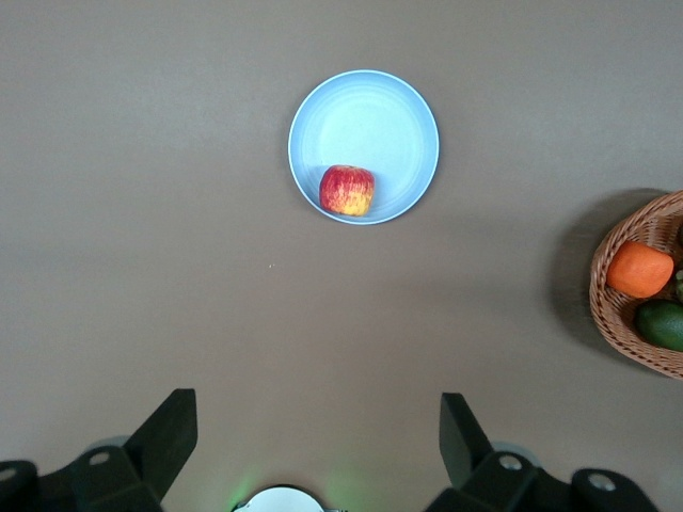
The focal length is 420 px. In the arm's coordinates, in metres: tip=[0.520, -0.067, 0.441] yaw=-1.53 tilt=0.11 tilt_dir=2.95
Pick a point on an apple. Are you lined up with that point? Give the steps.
Apple: pixel (347, 186)
Spot straight below the gripper: (345, 242)
Gap right in the image ≈ 0.005 m
Gap up in the image ≈ 0.083 m
Image right, in the arm's axes = (cos(yaw), sin(yaw)) = (cos(-1.53), sin(-1.53)) = (0.041, -0.999)
Image up, in the arm's axes = (-sin(yaw), cos(yaw)) = (0.999, 0.041)
Move = gap right × image right + gap up × image up = 0.005 × (0.041, -0.999) + 0.083 × (0.999, 0.041) = (0.083, -0.002) m
Goal = tip + move = (0.520, -0.067) + (0.083, -0.002) = (0.603, -0.069) m
Distance to move = √(0.083² + (-0.002)²) = 0.083 m
Lined up (within 0.02 m)? 0.083 ≥ 0.02, so no
